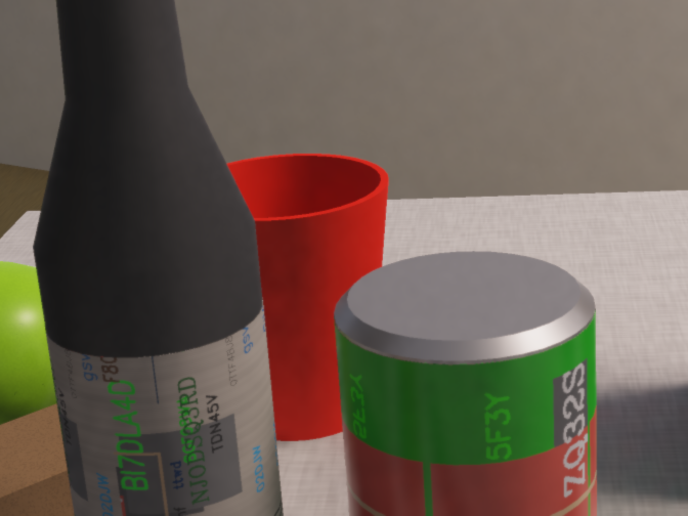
Operator: the depth at pixel (x=99, y=428)? Tell me briefly.
Robot: Somewhere near 0.369 m.
Operator: the depth at pixel (x=139, y=61)? Tell me briefly.
Robot: Somewhere near 0.347 m.
Operator: the depth at pixel (x=28, y=233)? Tell me briefly.
Robot: Somewhere near 0.812 m.
Operator: the depth at pixel (x=147, y=273)? Tell me briefly.
Robot: Somewhere near 0.350 m.
Operator: the depth at pixel (x=146, y=44)? Tell me briefly.
Robot: Somewhere near 0.347 m.
Operator: the depth at pixel (x=433, y=471)? Tell me briefly.
Robot: Somewhere near 0.378 m.
Operator: Give me the range from the camera to pixel (x=394, y=204). Tell me briefly.
Robot: Roughly 0.817 m.
Operator: How far apart, point to point, are pixel (x=146, y=44) and pixel (x=147, y=273)? Answer in a sentence.
Robot: My estimate is 0.057 m.
